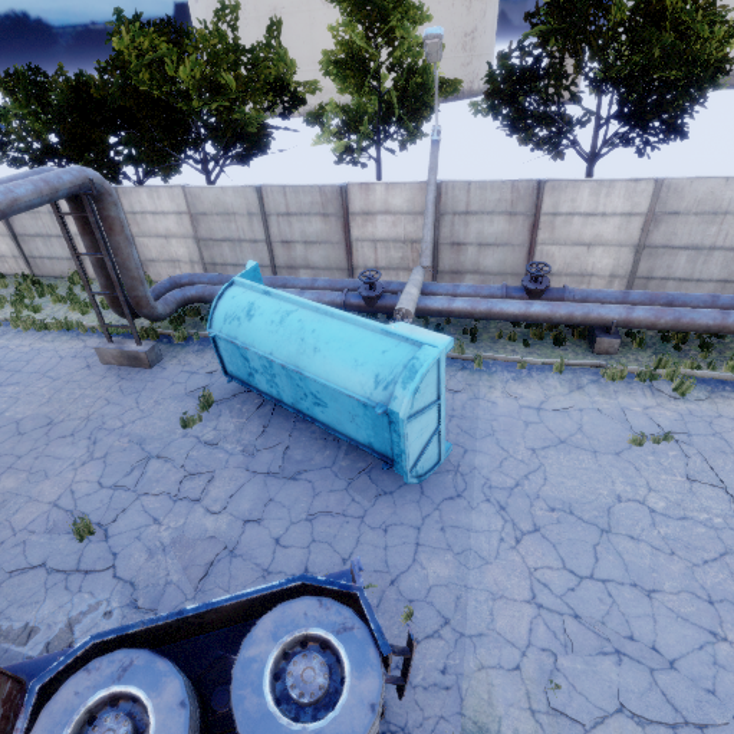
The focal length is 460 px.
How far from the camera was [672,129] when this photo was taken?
1512cm

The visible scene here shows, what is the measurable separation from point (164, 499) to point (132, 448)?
6.14 feet

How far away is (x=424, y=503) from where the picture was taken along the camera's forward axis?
8608mm

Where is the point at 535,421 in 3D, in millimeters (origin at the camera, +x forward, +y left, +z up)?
(10346, -3697, -1195)

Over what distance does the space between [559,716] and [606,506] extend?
368 centimetres

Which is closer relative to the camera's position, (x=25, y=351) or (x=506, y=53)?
(x=25, y=351)

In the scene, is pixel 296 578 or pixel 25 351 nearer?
pixel 296 578

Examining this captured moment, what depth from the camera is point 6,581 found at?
759cm

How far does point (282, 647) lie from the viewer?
157 inches

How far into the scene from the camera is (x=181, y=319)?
594 inches

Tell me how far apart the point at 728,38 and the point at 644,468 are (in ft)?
44.1

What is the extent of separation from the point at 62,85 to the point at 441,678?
2852cm

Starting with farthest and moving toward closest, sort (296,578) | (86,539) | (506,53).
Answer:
(506,53)
(86,539)
(296,578)

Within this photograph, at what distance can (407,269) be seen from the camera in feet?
50.9

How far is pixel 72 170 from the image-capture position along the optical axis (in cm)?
1009

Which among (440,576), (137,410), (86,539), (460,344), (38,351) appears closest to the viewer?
(440,576)

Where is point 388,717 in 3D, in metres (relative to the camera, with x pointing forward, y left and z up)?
(5.87, -0.26, -4.43)

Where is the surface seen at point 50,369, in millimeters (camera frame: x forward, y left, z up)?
(13130, 9309, -72)

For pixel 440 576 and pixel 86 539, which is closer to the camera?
pixel 440 576

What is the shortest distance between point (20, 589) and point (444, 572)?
7.02 meters

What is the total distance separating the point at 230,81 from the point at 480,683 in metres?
17.9

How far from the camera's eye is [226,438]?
10.3 meters

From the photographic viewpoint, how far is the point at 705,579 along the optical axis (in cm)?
723
